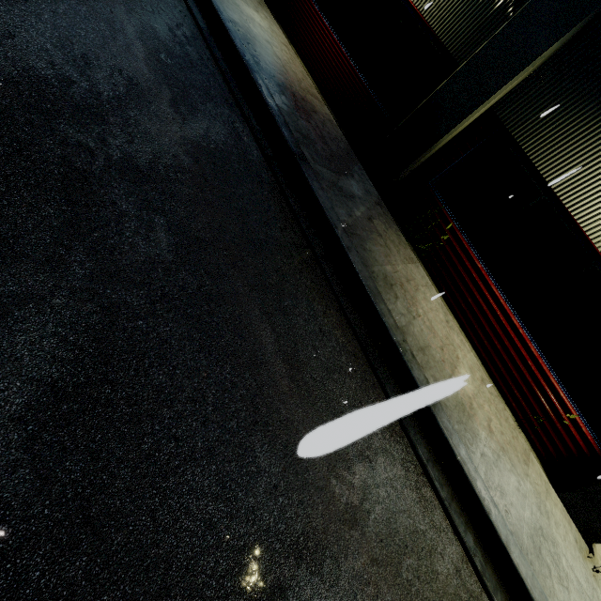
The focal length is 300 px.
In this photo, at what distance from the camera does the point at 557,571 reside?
4055 mm

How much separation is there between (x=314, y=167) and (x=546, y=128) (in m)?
4.25

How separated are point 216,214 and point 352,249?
2.08m

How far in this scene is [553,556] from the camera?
4.19 metres

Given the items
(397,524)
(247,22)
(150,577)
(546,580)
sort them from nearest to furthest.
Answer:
(150,577), (397,524), (546,580), (247,22)

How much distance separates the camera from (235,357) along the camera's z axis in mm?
2561

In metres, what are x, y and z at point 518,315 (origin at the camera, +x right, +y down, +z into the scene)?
(4.37, 0.31, 6.01)

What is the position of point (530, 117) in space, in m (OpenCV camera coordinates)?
(4.18, -3.33, 5.48)

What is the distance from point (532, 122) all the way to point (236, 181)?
18.3ft

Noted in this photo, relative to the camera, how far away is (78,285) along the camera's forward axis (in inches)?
78.9

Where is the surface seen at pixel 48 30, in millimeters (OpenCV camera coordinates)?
(-2419, -2590, 2883)

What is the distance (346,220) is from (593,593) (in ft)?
22.1

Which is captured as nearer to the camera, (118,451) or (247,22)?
(118,451)

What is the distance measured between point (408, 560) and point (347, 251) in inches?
137

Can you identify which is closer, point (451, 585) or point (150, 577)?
point (150, 577)

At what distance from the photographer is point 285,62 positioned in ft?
22.5

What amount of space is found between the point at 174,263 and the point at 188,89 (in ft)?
9.66

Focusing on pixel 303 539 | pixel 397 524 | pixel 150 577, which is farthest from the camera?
pixel 397 524

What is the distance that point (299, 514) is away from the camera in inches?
89.9

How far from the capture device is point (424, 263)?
6.93 metres

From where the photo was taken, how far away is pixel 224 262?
118 inches

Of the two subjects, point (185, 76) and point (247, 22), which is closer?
point (185, 76)

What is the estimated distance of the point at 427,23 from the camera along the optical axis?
634 cm
